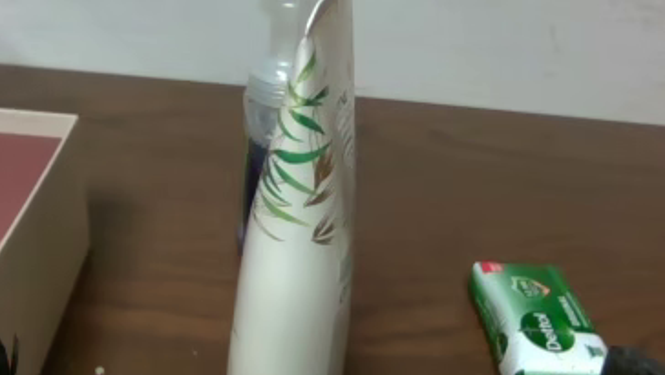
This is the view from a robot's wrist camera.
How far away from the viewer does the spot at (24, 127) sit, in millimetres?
roughly 325 millimetres
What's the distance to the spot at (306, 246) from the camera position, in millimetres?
roughly 202 millimetres
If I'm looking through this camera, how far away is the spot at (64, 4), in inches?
roughly 21.7 inches
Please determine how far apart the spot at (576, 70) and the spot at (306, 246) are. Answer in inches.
roughly 20.3 inches
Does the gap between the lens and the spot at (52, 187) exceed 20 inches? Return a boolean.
false
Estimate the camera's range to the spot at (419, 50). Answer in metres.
roughly 0.601 metres
